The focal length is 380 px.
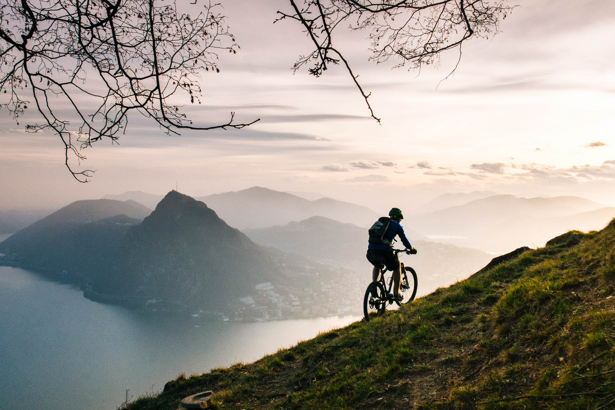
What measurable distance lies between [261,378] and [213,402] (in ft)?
4.29

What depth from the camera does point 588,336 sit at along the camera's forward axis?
4010 mm

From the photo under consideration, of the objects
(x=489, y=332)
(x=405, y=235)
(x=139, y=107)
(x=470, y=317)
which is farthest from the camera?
(x=405, y=235)

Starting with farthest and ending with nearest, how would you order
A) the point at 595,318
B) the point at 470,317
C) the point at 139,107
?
the point at 470,317
the point at 595,318
the point at 139,107

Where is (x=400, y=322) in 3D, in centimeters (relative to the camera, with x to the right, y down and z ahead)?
(202, 252, 789)

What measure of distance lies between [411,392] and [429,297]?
4.53 meters

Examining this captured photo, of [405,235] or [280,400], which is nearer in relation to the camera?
[280,400]

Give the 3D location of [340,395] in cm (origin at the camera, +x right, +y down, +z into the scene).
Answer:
(56, 297, 588)

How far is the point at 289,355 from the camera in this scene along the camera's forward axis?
9041 millimetres

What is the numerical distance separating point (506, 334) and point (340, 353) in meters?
3.61

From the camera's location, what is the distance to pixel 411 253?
9.23 metres

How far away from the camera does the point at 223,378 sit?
9.19 metres

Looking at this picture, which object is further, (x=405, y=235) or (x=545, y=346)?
(x=405, y=235)

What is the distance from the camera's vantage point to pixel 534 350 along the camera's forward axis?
177 inches

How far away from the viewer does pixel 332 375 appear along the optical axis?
6.90m

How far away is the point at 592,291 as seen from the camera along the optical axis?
527 centimetres

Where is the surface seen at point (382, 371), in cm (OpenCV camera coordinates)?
(125, 269, 601)

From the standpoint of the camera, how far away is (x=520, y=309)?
18.8 feet

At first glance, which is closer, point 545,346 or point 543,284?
point 545,346

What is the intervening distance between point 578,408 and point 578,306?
239 centimetres

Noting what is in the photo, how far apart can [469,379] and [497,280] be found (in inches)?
179

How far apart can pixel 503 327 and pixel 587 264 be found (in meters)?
2.47

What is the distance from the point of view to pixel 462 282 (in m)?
9.56
